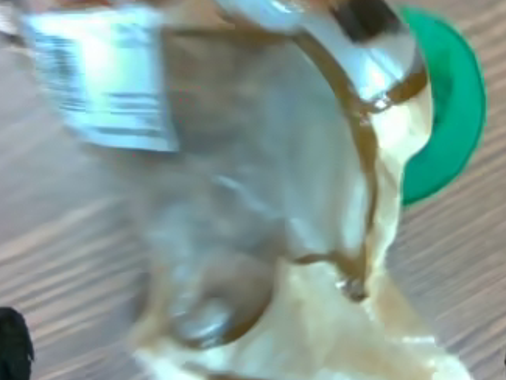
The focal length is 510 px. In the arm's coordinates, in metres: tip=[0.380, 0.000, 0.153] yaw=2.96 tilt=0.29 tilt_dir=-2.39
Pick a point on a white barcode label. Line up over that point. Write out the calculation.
White barcode label: at (106, 77)
Going straight down, the gripper lands at: (225, 164)
Offset right in the picture ≈ -0.040 m
Offset up in the picture ≈ 0.045 m
Picture right, in the arm's axes = (cos(yaw), sin(yaw)) = (cos(2.96), sin(2.96)) = (-0.984, 0.181)
Picture up, in the arm's axes = (-sin(yaw), cos(yaw)) = (-0.181, -0.984)
Move = offset right × picture right + offset up × picture up = -0.040 × (-0.984, 0.181) + 0.045 × (-0.181, -0.984) = (0.031, -0.052) m
Target = tip + move = (0.380, 0.000) + (0.031, -0.052) = (0.411, -0.052) m
Distance to move = √(0.031² + (-0.052)²) = 0.061 m
Lined up before moving (within 0.02 m)? 0.061 ≥ 0.02, so no
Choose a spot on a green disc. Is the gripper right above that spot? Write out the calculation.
Green disc: at (453, 108)
Going straight down, the gripper lands at: (225, 164)
Offset right in the picture ≈ 0.072 m
Offset up in the picture ≈ 0.034 m
Picture right, in the arm's axes = (cos(yaw), sin(yaw)) = (cos(2.96), sin(2.96)) = (-0.984, 0.181)
Picture up, in the arm's axes = (-sin(yaw), cos(yaw)) = (-0.181, -0.984)
Move = offset right × picture right + offset up × picture up = 0.072 × (-0.984, 0.181) + 0.034 × (-0.181, -0.984) = (-0.077, -0.020) m
Target = tip + move = (0.380, 0.000) + (-0.077, -0.020) = (0.303, -0.020) m
Distance to move = √((-0.077)² + (-0.020)²) = 0.080 m
Lined up (within 0.02 m)? 0.080 ≥ 0.02, so no
